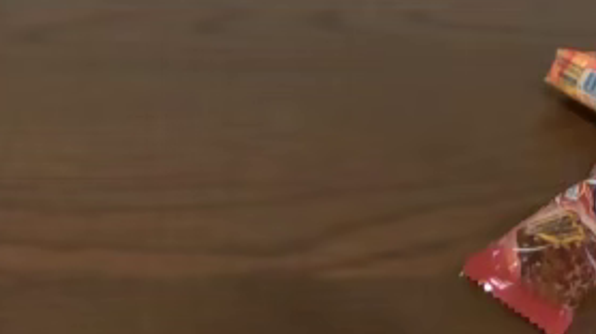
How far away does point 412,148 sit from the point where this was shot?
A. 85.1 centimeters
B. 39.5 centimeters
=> B.
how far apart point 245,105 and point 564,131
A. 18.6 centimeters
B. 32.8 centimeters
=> A.
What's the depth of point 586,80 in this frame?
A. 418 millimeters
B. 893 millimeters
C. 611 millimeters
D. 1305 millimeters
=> A.
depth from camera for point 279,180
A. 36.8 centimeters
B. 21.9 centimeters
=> A.
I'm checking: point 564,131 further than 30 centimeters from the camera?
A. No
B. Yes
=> B.
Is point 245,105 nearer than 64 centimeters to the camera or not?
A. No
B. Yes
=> B.
